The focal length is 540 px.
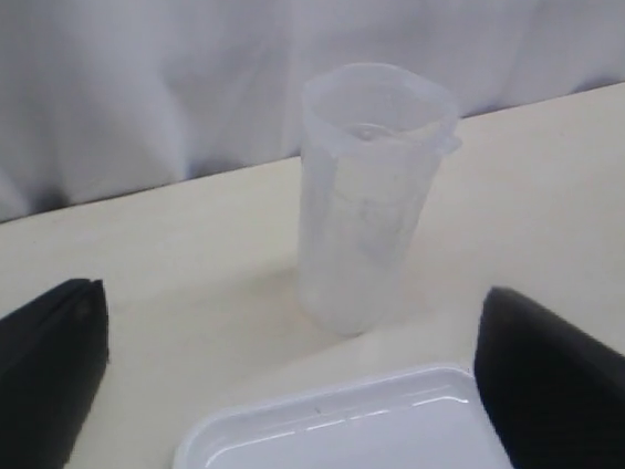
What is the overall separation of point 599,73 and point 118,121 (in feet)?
1.77

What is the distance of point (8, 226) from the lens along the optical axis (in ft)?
1.38

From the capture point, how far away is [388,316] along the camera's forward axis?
1.283 ft

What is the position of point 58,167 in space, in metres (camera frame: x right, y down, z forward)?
(-0.195, -0.051, 0.412)

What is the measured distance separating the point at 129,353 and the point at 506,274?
0.919 ft

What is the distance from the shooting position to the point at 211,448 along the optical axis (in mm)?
311

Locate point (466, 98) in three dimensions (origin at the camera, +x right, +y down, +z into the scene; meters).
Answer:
(0.161, -0.142, 0.570)

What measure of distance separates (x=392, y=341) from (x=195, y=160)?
0.23 meters

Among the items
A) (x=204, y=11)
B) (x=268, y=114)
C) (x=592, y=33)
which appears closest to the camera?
(x=204, y=11)

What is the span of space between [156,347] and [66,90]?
18.7 centimetres

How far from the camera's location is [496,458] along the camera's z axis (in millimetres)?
322

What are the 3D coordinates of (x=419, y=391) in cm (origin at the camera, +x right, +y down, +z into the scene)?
(6.6, 9.6, 34.6)

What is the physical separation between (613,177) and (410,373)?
0.32 meters

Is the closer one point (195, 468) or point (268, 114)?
point (195, 468)

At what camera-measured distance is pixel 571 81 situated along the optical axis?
0.62m

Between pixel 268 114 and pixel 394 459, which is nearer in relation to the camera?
pixel 394 459

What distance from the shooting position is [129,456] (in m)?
0.31

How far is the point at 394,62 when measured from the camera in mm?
494

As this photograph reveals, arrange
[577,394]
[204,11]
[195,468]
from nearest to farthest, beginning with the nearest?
[577,394] < [195,468] < [204,11]

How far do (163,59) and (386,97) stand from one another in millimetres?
178

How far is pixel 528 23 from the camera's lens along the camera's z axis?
534mm

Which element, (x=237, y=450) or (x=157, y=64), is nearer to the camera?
(x=237, y=450)

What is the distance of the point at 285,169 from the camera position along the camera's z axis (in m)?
0.50
